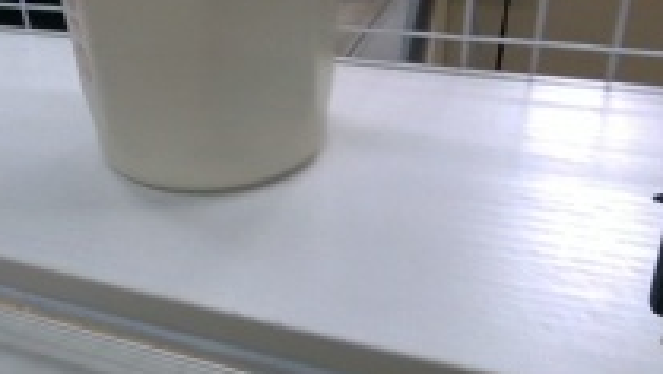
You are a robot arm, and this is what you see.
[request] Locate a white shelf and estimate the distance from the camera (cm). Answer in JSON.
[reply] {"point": [505, 229], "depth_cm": 17.2}
